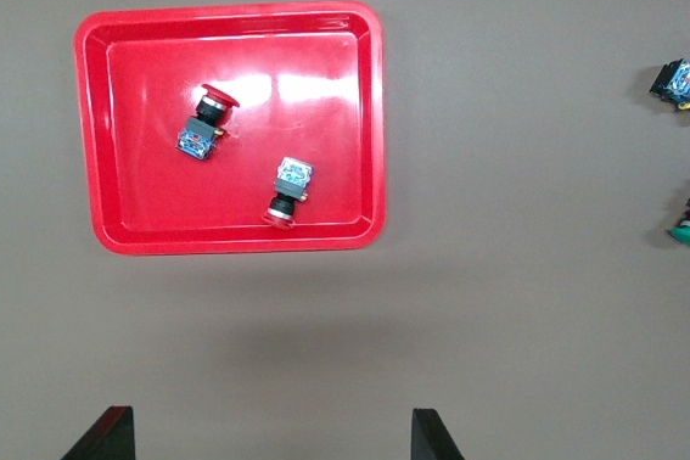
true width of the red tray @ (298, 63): 33.0 centimetres.
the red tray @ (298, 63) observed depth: 53.0 centimetres.
